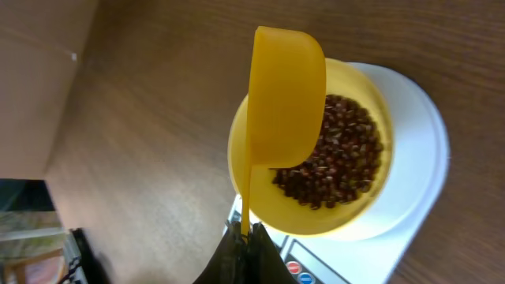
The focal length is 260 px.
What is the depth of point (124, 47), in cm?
56.7
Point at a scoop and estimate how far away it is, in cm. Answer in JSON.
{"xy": [288, 68], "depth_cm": 9.4}
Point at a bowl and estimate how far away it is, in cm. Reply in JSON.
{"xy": [289, 217], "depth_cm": 18.7}
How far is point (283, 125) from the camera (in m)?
0.094
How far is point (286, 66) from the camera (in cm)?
9.4
